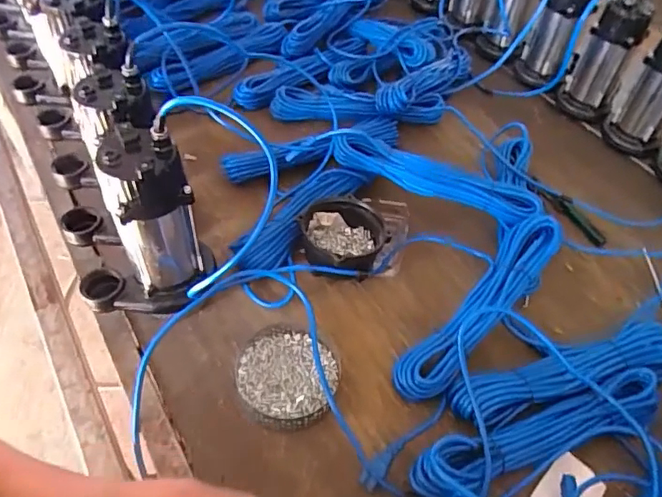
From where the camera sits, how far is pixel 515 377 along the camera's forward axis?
68.2 cm

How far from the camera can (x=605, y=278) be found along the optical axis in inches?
33.23

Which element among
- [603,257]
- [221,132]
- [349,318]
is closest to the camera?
[349,318]

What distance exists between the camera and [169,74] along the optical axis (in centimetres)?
105.3

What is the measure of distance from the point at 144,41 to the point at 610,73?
95.8 centimetres

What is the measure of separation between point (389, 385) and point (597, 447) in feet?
0.935

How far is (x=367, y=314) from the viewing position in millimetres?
774

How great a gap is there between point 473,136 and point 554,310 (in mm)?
412

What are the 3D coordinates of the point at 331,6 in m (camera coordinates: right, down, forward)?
(0.002, -0.567, 1.210)

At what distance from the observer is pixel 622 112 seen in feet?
3.441

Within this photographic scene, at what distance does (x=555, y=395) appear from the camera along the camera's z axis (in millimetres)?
668

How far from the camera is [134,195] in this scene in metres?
0.561

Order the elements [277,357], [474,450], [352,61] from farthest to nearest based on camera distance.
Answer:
[352,61] > [277,357] > [474,450]

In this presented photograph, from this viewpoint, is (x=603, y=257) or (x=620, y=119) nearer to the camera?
(x=603, y=257)

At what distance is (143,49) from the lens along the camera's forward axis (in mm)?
1063

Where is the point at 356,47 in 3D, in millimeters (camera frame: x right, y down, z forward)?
(58, -460, 1182)

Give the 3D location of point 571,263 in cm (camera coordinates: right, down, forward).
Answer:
(40.0, 2.6, 85.1)

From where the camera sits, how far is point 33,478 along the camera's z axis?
1.038 ft

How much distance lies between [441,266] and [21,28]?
1.008 metres

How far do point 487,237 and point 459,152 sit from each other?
0.253 metres

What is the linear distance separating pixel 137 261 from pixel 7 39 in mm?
784

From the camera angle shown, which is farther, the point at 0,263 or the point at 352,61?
the point at 0,263

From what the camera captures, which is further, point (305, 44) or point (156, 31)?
point (305, 44)
